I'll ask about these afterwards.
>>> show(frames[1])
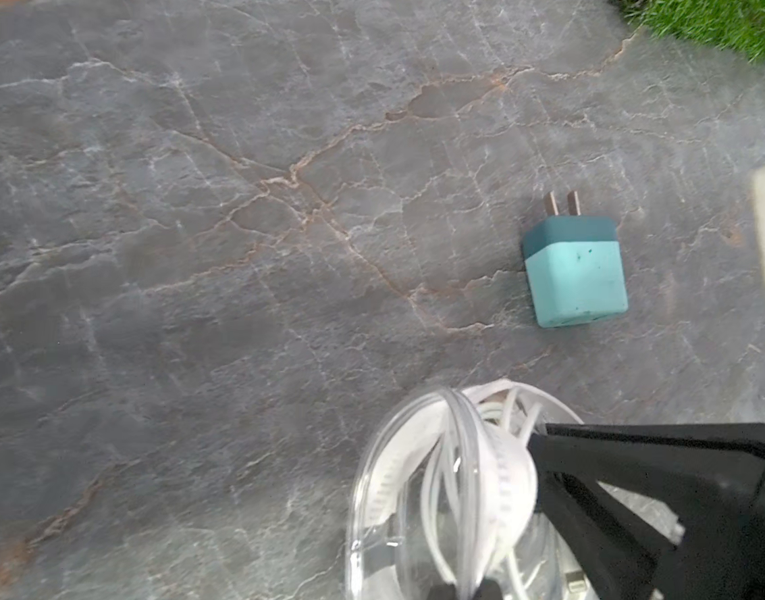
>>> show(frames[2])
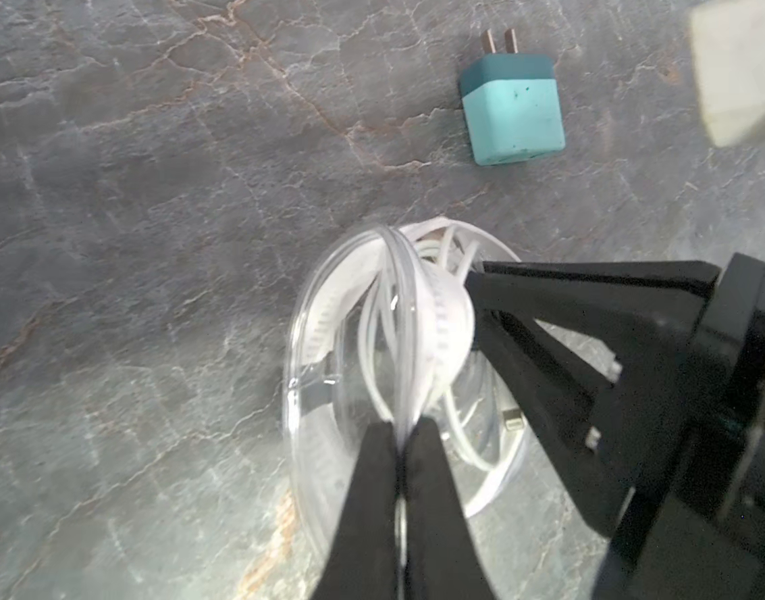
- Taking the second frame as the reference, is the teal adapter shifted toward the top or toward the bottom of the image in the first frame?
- Toward the bottom.
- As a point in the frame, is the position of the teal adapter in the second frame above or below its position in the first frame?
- Above.
